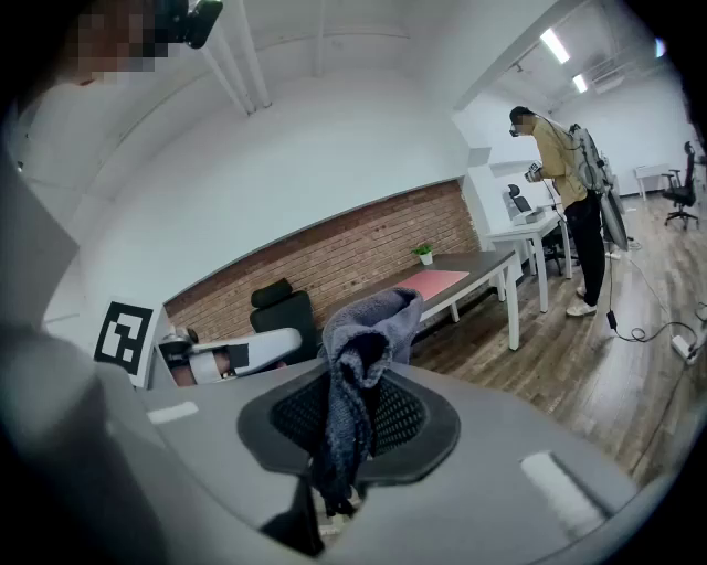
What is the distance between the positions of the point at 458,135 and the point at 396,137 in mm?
664

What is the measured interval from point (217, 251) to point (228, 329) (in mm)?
736

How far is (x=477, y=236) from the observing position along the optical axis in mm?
1609

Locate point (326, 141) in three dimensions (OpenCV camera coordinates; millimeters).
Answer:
(-234, -1152, 1188)

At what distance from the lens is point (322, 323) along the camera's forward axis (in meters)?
1.433

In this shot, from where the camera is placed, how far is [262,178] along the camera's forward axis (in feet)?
3.713

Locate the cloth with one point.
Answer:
[370, 326]

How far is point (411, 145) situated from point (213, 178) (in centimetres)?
181.7

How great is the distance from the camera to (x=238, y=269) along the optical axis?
130.5cm

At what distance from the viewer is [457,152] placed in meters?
1.319

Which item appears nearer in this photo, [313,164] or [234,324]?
[313,164]

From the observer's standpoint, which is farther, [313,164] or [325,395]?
[313,164]

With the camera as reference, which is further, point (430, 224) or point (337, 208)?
point (430, 224)

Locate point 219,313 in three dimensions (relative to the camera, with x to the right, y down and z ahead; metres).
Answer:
(-1.265, 0.357, 1.297)

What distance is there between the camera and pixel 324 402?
85 millimetres

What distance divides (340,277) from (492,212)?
5.675 feet

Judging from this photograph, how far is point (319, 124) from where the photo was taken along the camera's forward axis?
116.3cm

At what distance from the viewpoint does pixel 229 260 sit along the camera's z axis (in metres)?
1.161
